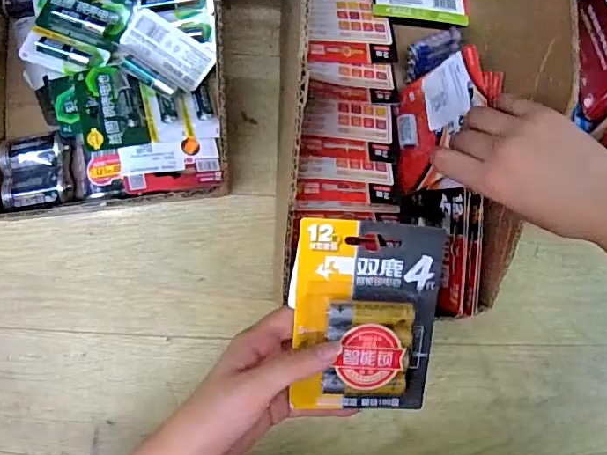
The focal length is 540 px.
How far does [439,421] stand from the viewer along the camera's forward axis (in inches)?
18.99

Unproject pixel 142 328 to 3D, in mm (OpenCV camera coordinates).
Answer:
(-141, 86, 452)

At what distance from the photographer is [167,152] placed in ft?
1.354

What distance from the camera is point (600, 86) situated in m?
0.423

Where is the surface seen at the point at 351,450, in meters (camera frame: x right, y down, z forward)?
(0.046, 0.205, 0.471)

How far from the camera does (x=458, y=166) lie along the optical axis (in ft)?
1.007

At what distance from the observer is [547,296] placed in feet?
1.620

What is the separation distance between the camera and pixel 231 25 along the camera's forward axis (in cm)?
46.5

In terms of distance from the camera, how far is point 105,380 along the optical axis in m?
0.444

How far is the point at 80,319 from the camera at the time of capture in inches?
17.58

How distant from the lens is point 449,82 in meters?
0.393

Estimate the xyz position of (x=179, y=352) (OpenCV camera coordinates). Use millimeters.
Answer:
(-108, 107, 453)
